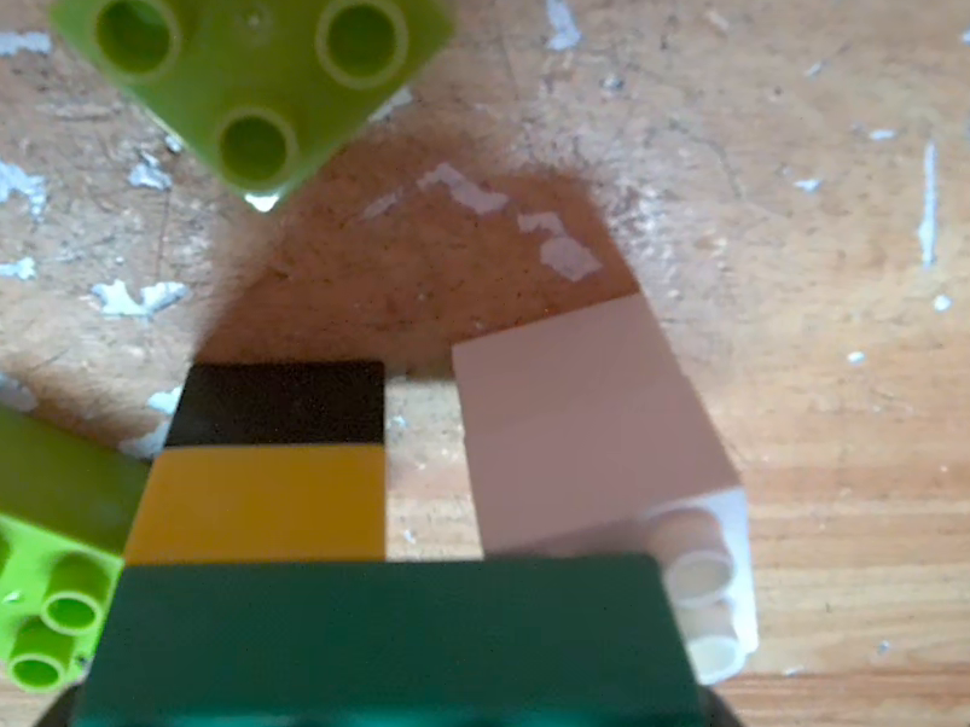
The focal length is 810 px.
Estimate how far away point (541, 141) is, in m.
0.116
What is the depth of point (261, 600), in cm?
9.1
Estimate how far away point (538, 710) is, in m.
0.078
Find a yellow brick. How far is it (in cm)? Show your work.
Pixel: (234, 502)
Edges: (140, 506), (384, 502)
Size in pixels = √((384 − 140)² + (506 − 502)²) = 244 px
Actual size ≈ 3.2 cm
Distance = focal length × actual size ÷ size in pixels = 810 × 3.2 ÷ 244 = 10.6 cm
